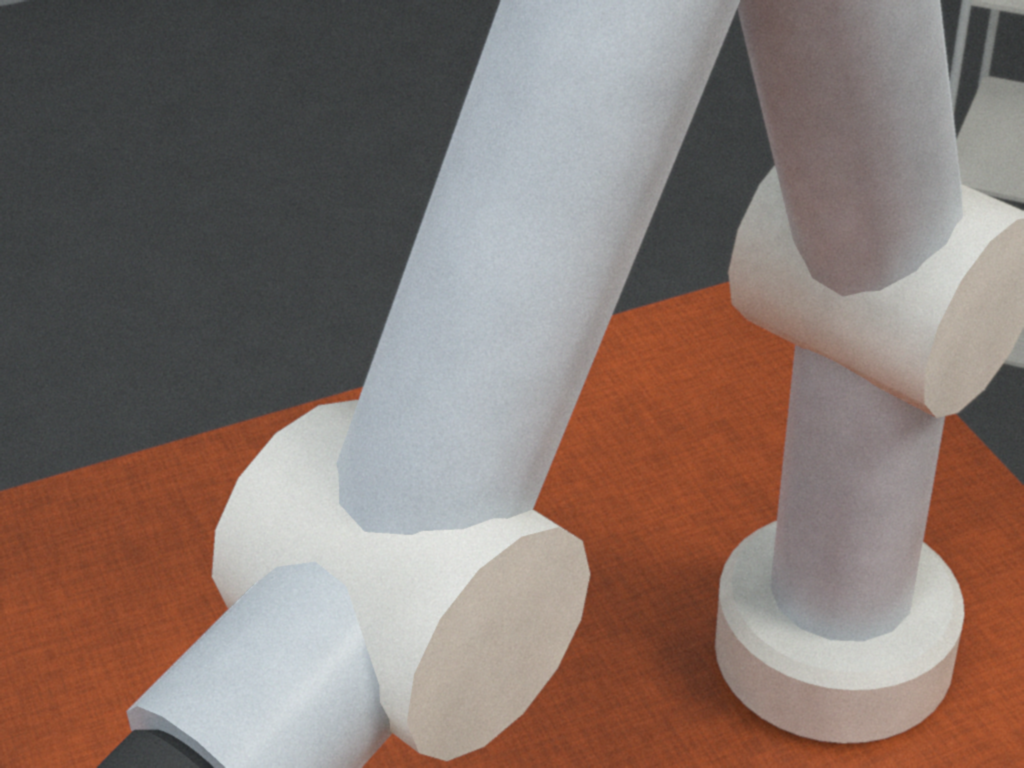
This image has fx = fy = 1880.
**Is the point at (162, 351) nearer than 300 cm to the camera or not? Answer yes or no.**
Yes.

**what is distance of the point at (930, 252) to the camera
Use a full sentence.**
The camera sees the point at (930, 252) at a depth of 51.4 cm.

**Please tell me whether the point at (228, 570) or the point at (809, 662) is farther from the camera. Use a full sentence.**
Ranking the point at (228, 570) and the point at (809, 662) by depth, the farther comes out as the point at (809, 662).

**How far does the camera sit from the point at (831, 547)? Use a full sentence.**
In camera coordinates, the point at (831, 547) has a depth of 59.8 cm.

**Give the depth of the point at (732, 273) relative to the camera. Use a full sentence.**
The point at (732, 273) has a depth from the camera of 55.3 cm.

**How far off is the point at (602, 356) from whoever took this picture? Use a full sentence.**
The distance from the camera to the point at (602, 356) is 79.4 cm.

